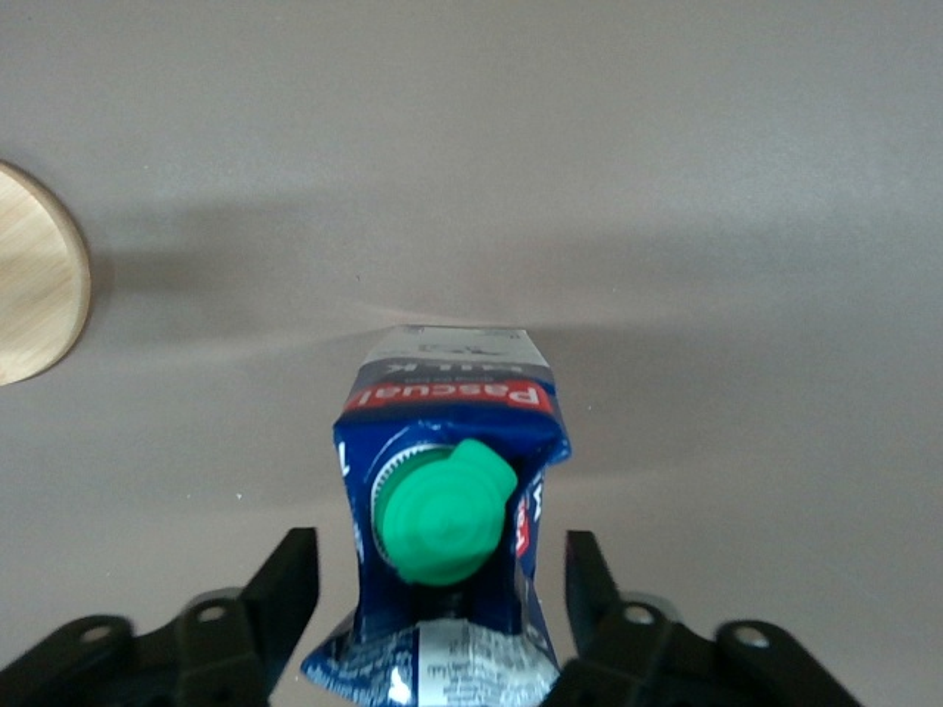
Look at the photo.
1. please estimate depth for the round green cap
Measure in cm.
13.3 cm
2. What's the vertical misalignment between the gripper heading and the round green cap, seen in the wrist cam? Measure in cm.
up: 3.2 cm
